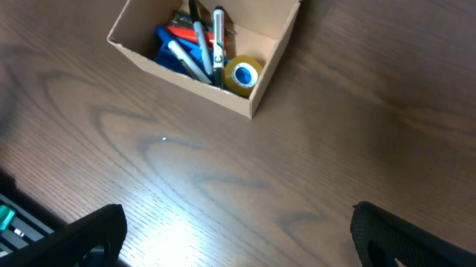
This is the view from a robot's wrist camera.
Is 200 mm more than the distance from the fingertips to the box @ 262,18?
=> Nope
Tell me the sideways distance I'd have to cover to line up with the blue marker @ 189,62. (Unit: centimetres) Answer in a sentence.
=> The arm's lateral step to align the jaws with the blue marker @ 189,62 is 6.6 cm to the left.
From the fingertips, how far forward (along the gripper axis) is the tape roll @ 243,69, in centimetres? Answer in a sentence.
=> Along the gripper's pointing direction, the tape roll @ 243,69 lies ahead of the fingertips by 27.0 cm.
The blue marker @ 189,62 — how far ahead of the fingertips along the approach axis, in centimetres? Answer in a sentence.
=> Ignoring sideways offset, the blue marker @ 189,62 is ahead of the fingertips along the gripper's pointing direction by 27.1 cm.
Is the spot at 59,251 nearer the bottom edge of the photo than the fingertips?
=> Yep.
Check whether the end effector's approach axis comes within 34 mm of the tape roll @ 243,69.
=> Yep
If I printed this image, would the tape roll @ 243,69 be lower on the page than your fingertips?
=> Nope.
